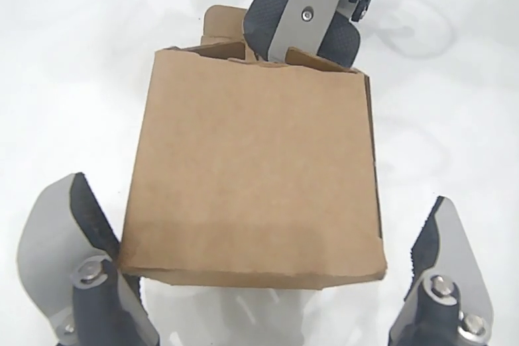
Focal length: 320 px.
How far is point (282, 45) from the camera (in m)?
0.15
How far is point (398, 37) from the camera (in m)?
0.25
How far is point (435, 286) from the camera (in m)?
0.08
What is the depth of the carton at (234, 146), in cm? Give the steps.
Physical span ≈ 7.7 cm
Edges: (138, 143), (373, 152)
Span in pixels = √((373 − 138)² + (152 − 143)²) = 235 px
Distance = focal length × physical span / span in pixels = 320 × 7.7 / 235 = 10.5 cm
